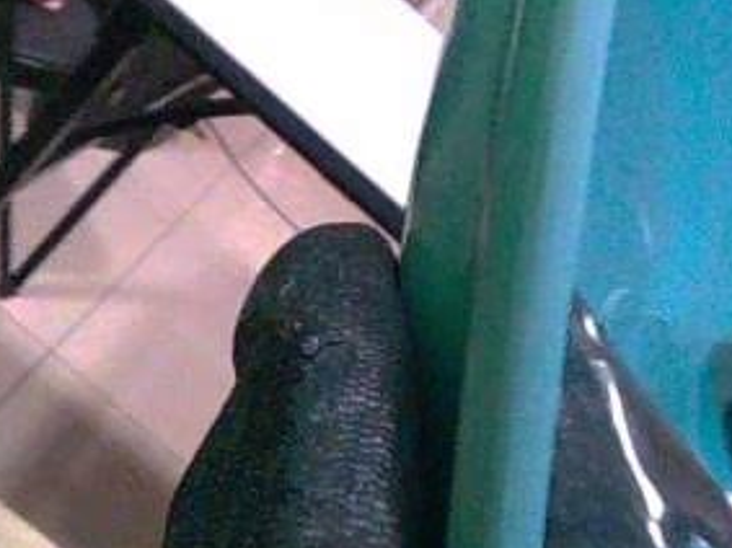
Query: Give the depth of the spot at column 19, row 148 relative to the camera. Answer in cm. Answer in a sentence.
Result: The camera is separated from the spot at column 19, row 148 by 79.9cm.
Query: What's the distance from my viewpoint to the spot at column 438, row 391 in cm? Answer in a sentence.
Result: The distance from the camera to the spot at column 438, row 391 comes out to 7.2cm.
Query: Depth of the spot at column 254, row 96 from the viewer in cm? Answer in a sentence.
Result: The range from the camera to the spot at column 254, row 96 is 75.8cm.
